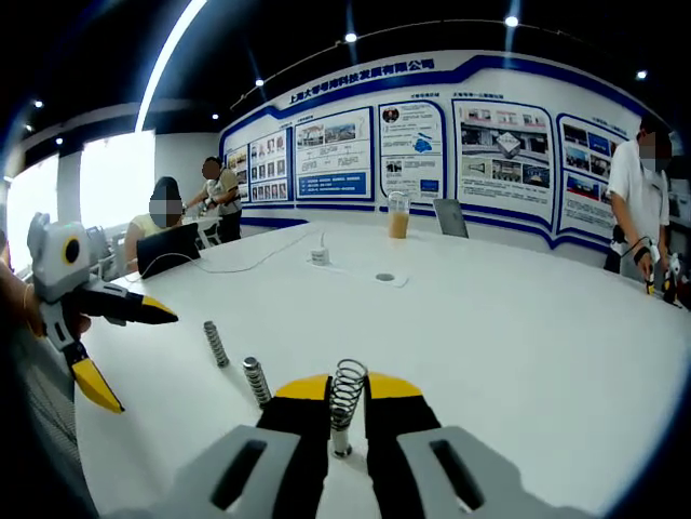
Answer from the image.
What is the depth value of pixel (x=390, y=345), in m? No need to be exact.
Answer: It's roughly 0.26 metres from the lens.
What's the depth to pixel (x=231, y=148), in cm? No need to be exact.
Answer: 357 centimetres.
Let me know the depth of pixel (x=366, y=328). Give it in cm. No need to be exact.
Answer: Depth: 30 centimetres.
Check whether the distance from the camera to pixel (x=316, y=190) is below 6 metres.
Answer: Yep
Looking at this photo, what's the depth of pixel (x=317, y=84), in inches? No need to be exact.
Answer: 86 inches or so.
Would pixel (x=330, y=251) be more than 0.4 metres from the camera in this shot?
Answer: Yep
